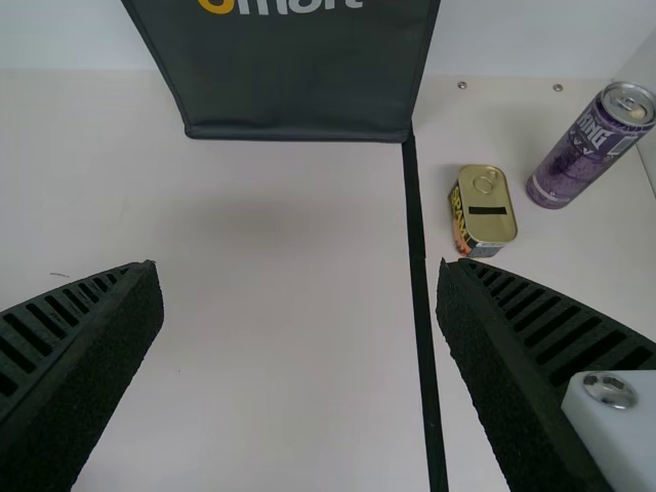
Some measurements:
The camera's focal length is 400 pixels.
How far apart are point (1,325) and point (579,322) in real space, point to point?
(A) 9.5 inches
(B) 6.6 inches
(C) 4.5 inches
C
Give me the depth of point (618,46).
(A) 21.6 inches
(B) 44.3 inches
A
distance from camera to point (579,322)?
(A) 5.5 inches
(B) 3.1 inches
B
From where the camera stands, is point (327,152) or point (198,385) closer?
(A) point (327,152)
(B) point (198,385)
B
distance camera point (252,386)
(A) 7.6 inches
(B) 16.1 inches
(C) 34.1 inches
B
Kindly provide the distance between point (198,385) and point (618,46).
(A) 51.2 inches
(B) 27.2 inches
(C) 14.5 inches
B
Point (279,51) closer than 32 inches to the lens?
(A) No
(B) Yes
B
